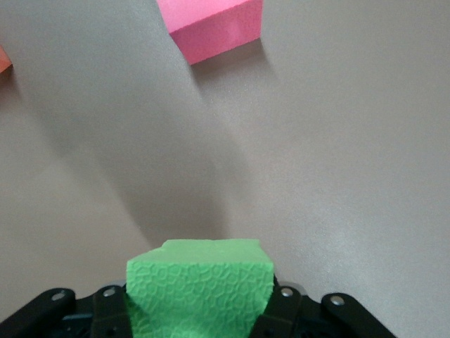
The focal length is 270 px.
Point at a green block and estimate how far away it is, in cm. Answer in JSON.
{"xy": [193, 288], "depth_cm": 10.9}
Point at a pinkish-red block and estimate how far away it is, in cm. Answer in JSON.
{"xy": [205, 28], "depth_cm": 17.0}
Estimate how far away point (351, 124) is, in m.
0.214
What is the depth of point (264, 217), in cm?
22.4
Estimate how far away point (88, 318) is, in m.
0.103
